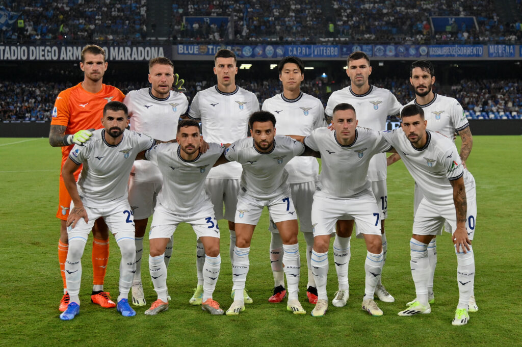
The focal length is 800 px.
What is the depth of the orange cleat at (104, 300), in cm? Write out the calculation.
Edge pixels: (90, 298), (115, 302)
Physical span ≈ 18.8 cm
Span in pixels = √((115 - 90)² + (302 - 298)²) = 25 px
Depth = focal length × physical span / span in pixels = 800 × 18.8 / 25 = 601.6 cm
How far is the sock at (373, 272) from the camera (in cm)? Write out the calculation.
Edge pixels: (374, 253), (372, 299)
Physical span ≈ 32.3 cm
Span in pixels = √((374 - 372)² + (299 - 253)²) = 46 px
Depth = focal length × physical span / span in pixels = 800 × 32.3 / 46 = 561.7 cm
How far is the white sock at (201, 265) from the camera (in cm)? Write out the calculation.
Edge pixels: (199, 239), (199, 285)
Physical span ≈ 35.3 cm
Span in pixels = 285 - 239 = 46 px
Depth = focal length × physical span / span in pixels = 800 × 35.3 / 46 = 613.9 cm
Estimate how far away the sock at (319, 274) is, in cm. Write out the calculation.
Edge pixels: (319, 253), (319, 299)
Physical span ≈ 33.5 cm
Span in pixels = 299 - 253 = 46 px
Depth = focal length × physical span / span in pixels = 800 × 33.5 / 46 = 582.6 cm
